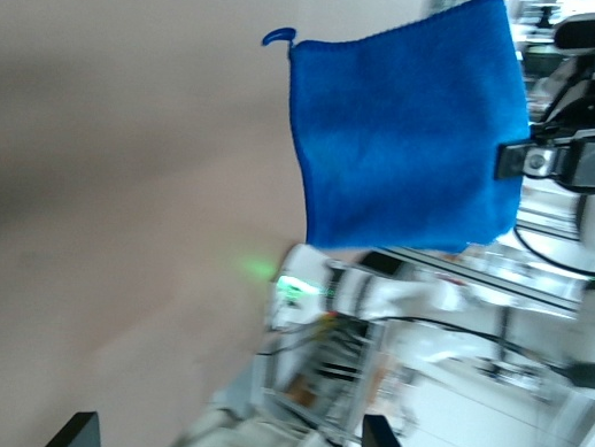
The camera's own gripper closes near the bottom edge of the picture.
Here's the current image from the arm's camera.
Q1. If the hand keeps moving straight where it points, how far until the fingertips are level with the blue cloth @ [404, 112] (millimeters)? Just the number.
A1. 133

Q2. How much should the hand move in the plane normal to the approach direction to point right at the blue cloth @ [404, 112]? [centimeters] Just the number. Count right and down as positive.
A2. 10.4, -15.4

